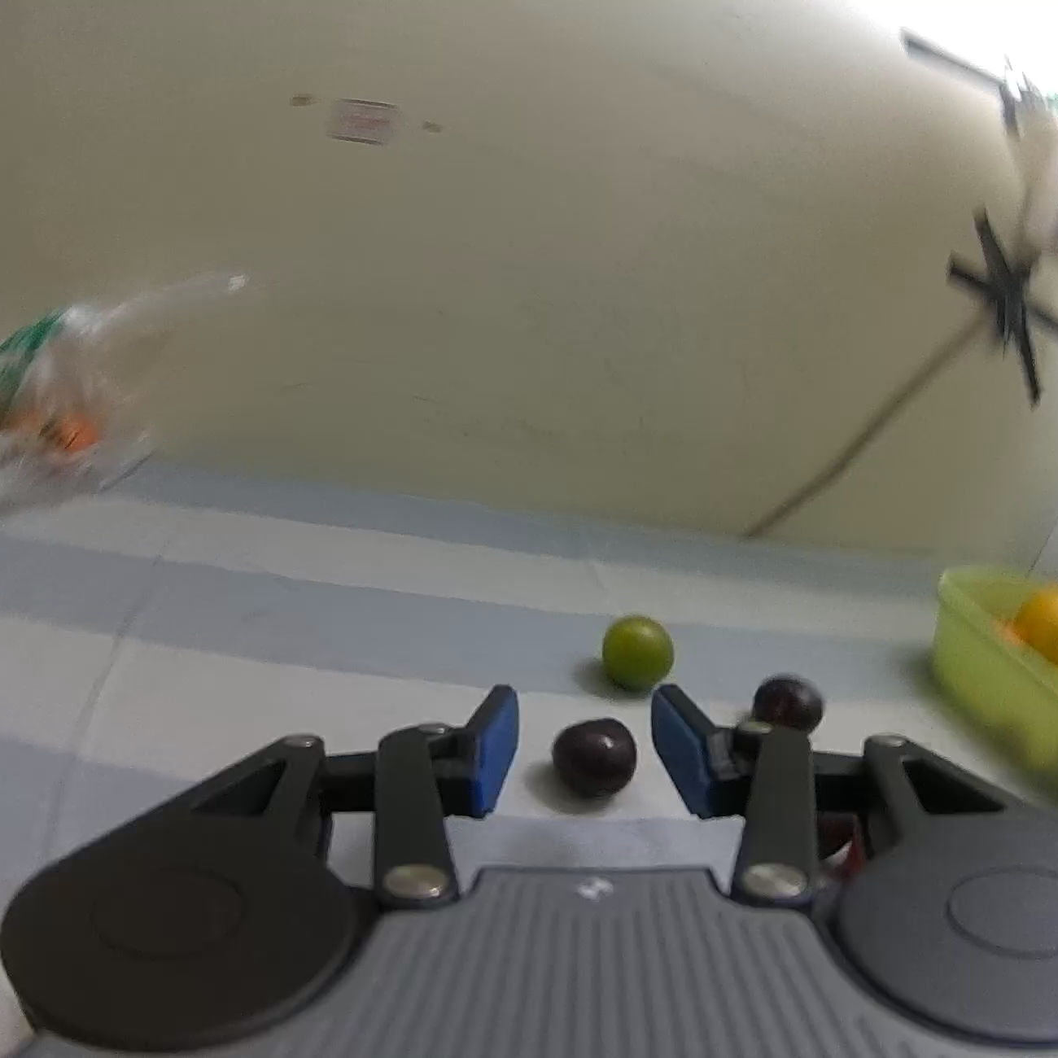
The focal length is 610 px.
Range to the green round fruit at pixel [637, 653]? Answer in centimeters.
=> 23.2cm.
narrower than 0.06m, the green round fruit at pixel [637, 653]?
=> Yes.
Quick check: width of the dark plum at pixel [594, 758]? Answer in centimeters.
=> 2.7cm.
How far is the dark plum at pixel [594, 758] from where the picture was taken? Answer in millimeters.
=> 180mm.
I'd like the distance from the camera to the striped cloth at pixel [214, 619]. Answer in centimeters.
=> 20.5cm.
